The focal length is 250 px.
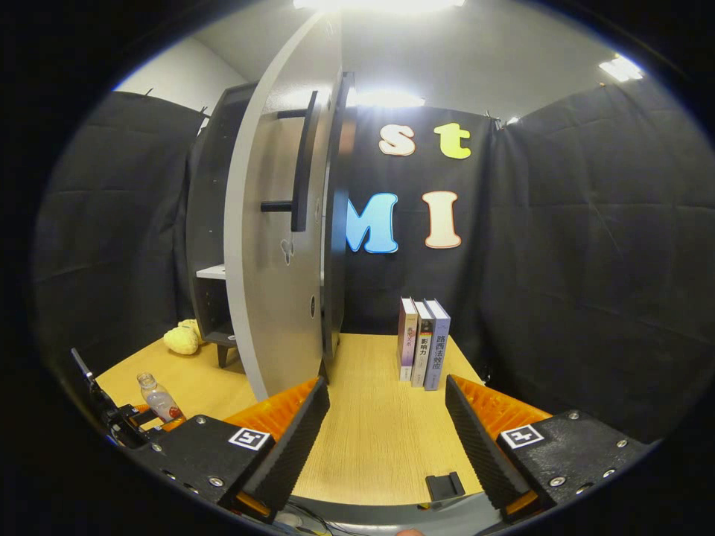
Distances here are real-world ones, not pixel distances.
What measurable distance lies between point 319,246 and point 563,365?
2.676 feet

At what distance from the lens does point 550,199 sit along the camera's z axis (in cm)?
62.0

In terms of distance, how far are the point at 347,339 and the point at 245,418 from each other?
0.805m

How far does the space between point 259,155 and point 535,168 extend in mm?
1014

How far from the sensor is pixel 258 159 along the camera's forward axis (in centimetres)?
14.2

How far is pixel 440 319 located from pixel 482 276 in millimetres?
605

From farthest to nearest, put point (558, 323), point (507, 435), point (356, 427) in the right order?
1. point (558, 323)
2. point (356, 427)
3. point (507, 435)

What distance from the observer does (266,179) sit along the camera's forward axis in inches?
6.49

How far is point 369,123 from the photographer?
0.986 meters

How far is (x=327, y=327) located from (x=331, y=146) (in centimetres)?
44.3

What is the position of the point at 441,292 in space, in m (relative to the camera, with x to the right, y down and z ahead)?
(0.361, 0.119, 0.975)

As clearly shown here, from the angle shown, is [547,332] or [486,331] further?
[486,331]

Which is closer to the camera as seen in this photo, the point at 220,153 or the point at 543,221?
the point at 220,153

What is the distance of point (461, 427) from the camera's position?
0.303ft

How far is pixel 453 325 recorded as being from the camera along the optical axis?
0.979m

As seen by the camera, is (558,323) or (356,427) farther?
(558,323)

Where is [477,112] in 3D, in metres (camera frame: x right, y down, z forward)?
(0.684, -1.088, 1.006)

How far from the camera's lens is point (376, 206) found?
0.983 metres

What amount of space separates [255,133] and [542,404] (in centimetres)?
100.4

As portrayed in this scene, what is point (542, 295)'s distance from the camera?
0.631 m

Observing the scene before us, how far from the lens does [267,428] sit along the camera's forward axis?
80 millimetres

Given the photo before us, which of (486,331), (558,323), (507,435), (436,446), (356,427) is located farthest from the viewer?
(486,331)

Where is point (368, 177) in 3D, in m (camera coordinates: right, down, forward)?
(0.039, -0.455, 0.984)
